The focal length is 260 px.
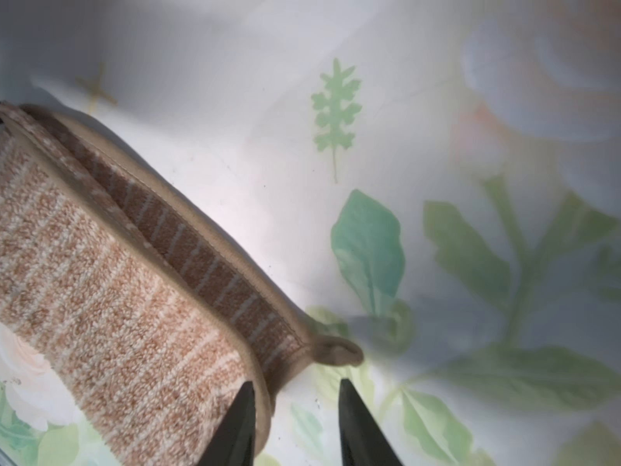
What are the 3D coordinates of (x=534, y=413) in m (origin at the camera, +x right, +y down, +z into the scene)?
(0.091, 0.070, 0.114)

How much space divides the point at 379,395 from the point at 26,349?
0.821 ft

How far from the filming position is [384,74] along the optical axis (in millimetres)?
115

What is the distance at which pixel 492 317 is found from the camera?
114 mm

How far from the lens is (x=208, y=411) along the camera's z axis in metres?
0.138

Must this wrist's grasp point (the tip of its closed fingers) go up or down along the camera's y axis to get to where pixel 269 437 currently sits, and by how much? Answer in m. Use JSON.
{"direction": "down", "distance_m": 0.052}

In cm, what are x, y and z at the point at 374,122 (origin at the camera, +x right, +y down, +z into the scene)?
(2.7, -4.4, 11.7)

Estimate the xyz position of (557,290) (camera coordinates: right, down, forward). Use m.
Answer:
(0.095, 0.021, 0.109)

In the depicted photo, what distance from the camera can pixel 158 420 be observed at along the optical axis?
14.2 cm

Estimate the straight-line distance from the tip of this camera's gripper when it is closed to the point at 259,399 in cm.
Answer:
4.9

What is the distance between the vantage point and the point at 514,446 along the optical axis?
116 mm

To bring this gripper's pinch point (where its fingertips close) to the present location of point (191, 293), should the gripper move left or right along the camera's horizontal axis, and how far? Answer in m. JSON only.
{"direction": "left", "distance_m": 0.056}

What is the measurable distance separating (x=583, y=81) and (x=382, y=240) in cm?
8.5

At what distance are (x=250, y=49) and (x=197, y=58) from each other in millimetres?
29

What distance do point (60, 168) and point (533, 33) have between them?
0.222 meters

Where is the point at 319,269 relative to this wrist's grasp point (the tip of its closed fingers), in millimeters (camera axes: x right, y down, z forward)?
(11, -36, 34)

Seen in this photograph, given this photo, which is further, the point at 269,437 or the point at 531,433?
the point at 269,437

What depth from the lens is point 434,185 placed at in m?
0.115

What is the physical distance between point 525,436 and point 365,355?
0.227 feet

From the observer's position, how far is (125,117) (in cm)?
14.0

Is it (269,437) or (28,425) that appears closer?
(269,437)

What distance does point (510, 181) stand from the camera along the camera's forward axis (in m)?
0.109

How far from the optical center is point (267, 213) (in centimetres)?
12.9

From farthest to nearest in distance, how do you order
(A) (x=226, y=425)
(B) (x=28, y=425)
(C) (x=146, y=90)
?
(B) (x=28, y=425), (C) (x=146, y=90), (A) (x=226, y=425)

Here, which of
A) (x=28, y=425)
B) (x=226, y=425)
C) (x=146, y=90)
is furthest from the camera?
(x=28, y=425)

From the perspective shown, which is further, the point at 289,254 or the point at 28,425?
the point at 28,425

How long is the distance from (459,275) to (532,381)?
0.049 metres
